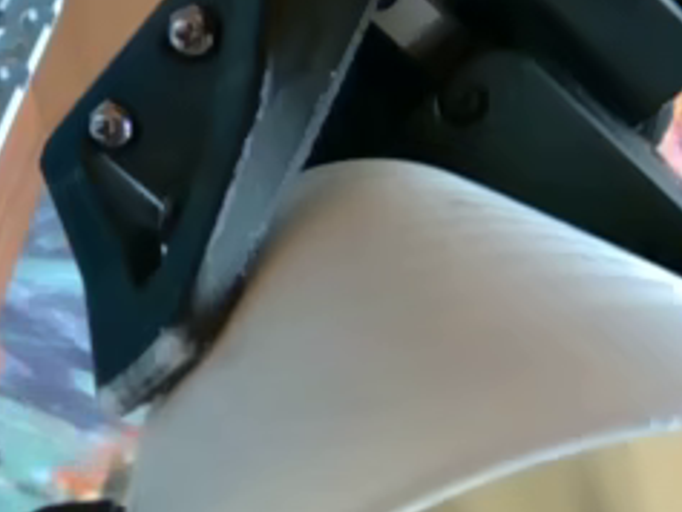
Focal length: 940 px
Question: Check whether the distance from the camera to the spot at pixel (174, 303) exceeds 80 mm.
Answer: yes

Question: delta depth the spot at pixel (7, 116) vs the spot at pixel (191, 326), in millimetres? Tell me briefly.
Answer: Estimated 428 mm.

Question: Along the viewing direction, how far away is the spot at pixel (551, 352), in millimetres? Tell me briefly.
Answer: Looks like 82 mm.

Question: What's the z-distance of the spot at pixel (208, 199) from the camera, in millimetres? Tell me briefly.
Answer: Roughly 114 mm.

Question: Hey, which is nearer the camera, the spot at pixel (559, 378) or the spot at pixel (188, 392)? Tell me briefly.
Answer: Going with the spot at pixel (559, 378).

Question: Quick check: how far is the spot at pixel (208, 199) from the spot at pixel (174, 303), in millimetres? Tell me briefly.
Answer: ~14 mm

